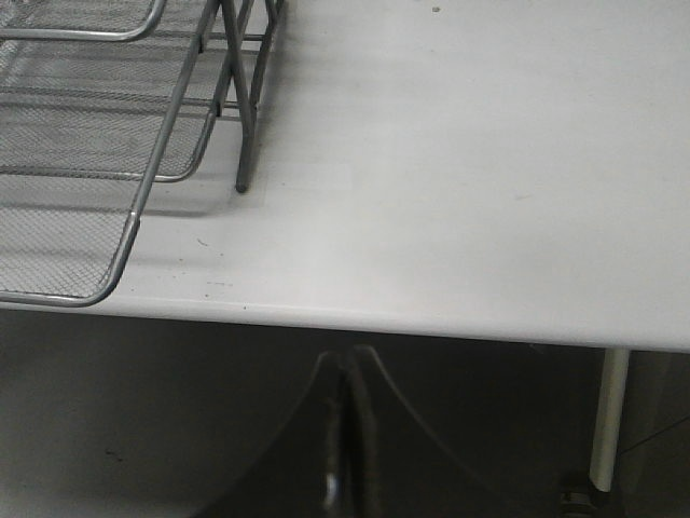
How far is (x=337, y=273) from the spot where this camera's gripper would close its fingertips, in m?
0.303

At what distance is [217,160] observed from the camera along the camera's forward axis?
48.2 centimetres

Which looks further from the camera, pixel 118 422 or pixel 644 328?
pixel 118 422

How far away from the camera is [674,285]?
408mm

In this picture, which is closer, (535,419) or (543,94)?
(543,94)

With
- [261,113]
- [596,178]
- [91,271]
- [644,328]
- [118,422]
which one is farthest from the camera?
[118,422]

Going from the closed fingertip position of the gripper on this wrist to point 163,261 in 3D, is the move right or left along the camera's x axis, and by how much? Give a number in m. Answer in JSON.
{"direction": "left", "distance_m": 0.146}

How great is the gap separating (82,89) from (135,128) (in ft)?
0.267

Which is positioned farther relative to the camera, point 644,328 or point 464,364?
point 464,364

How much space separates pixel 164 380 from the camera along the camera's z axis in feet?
3.631

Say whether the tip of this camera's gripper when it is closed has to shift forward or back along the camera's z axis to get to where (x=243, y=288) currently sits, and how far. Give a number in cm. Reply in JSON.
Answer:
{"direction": "forward", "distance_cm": 29.7}

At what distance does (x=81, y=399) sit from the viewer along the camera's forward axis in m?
1.092

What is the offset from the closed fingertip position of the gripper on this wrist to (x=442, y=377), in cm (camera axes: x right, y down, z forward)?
(18.6, 21.3, 88.2)

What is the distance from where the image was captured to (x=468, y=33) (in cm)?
57.2

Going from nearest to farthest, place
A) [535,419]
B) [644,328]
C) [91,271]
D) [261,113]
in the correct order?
[644,328] → [91,271] → [261,113] → [535,419]

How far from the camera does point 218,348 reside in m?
1.068

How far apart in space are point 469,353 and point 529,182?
0.589 m

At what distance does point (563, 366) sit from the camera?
1011 millimetres

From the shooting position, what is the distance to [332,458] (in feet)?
0.241

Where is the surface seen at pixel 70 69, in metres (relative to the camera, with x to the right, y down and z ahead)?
(-0.273, -0.178, 0.540)

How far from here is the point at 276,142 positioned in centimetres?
49.3

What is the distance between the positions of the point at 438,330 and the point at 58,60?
1.527ft

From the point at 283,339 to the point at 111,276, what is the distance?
750mm

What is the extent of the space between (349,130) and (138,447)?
83.7cm

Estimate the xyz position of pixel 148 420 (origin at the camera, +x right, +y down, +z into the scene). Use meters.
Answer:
(-0.385, 0.345, 1.065)

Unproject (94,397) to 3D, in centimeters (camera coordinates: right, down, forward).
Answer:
(-50.5, 30.8, 109.3)

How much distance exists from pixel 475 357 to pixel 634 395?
0.916ft
